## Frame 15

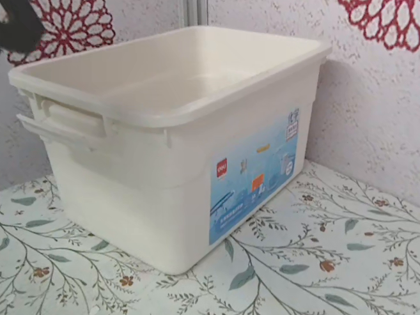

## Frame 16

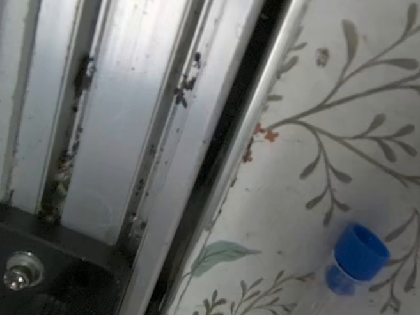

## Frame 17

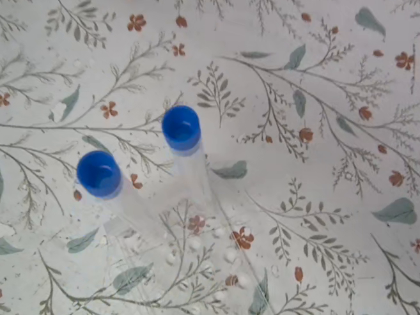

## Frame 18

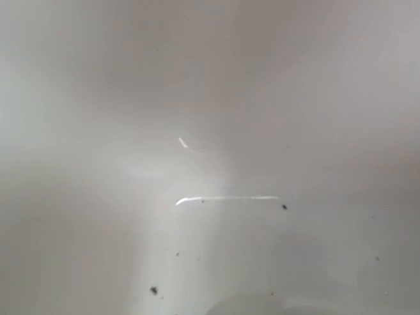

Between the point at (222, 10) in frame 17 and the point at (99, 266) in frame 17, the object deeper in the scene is the point at (222, 10) in frame 17.
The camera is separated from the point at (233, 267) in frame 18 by 13.3 cm.
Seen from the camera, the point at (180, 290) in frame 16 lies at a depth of 16.7 cm.
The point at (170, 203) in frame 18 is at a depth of 14.8 cm.
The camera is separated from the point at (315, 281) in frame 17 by 31.0 cm.
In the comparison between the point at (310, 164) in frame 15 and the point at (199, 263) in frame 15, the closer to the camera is the point at (199, 263) in frame 15.
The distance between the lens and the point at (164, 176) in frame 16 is 14.7 cm.
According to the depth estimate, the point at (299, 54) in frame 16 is 12.4 cm from the camera.
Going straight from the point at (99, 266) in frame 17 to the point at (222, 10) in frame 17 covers 22.4 cm.
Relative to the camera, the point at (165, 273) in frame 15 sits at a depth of 43.3 cm.
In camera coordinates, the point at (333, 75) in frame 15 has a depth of 61.4 cm.
